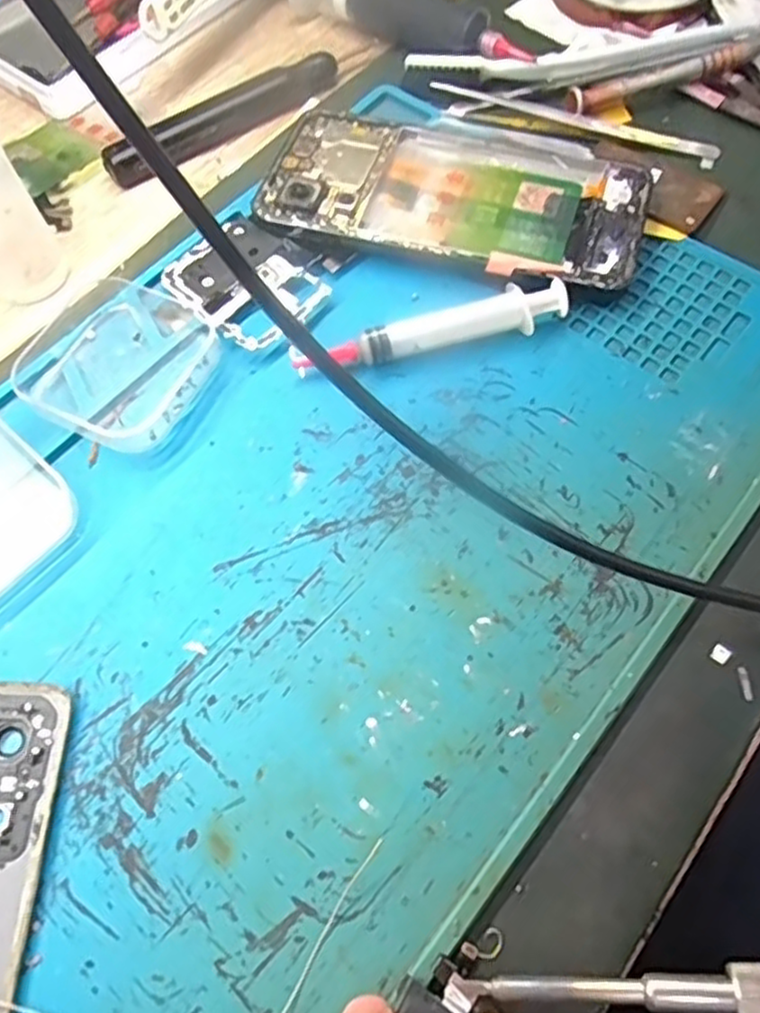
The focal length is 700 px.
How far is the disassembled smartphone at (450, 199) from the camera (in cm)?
30.1
